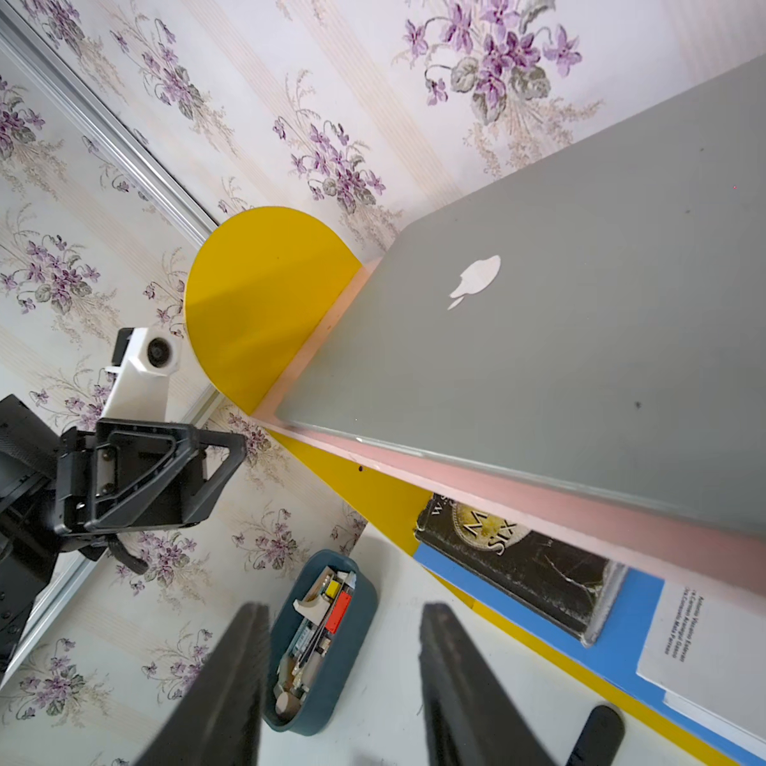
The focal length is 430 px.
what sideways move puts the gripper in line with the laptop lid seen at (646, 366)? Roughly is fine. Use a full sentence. Measured left/right from the fingertips, the laptop lid seen at (646, 366) sits 0.10 m to the right.
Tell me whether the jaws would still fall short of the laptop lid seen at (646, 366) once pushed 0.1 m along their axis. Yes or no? No
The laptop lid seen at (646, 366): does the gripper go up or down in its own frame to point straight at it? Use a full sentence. In gripper coordinates, pointing straight at the laptop lid seen at (646, 366) requires the gripper to move up.
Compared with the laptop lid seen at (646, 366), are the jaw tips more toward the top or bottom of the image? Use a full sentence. The jaw tips are nearer the bottom of the image than the laptop lid seen at (646, 366).
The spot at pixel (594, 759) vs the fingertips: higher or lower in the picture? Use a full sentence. In the picture, the spot at pixel (594, 759) appears lower than the fingertips.
